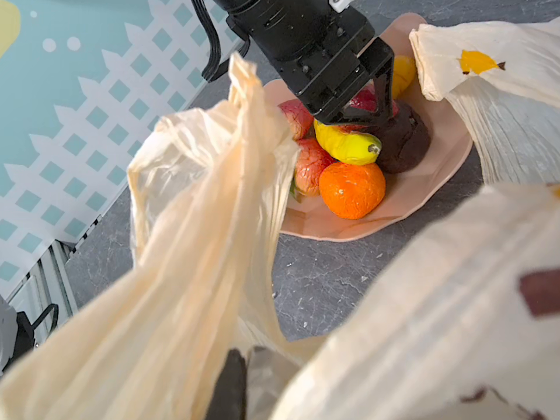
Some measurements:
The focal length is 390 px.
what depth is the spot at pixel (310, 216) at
Roughly 397 millimetres.

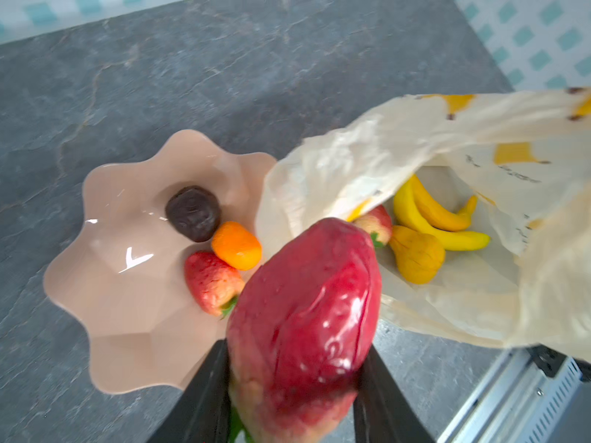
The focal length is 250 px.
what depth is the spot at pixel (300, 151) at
Roughly 194 millimetres.

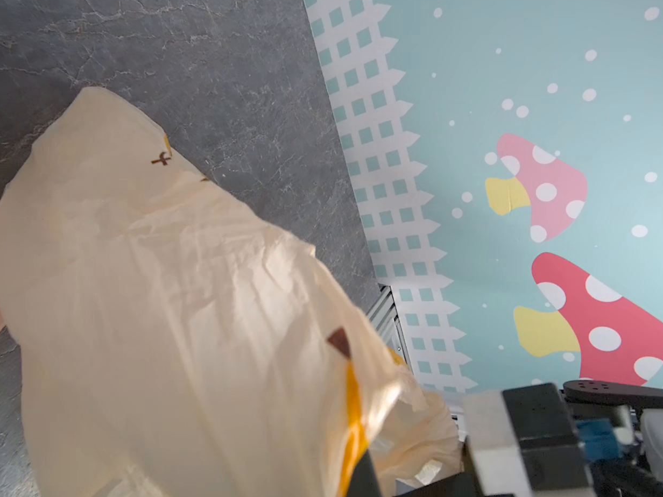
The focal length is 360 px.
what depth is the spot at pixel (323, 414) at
Roughly 88 millimetres.

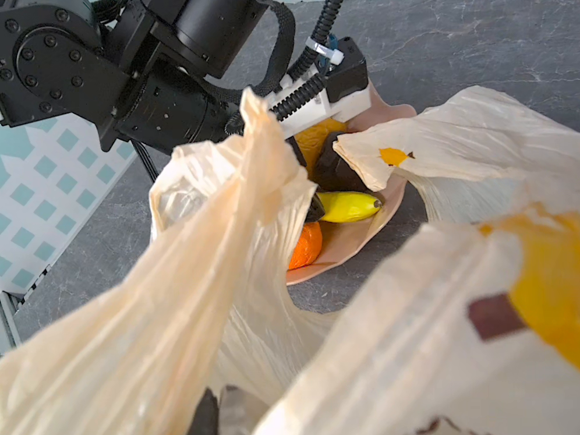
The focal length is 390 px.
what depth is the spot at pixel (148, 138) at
Roughly 255 millimetres.

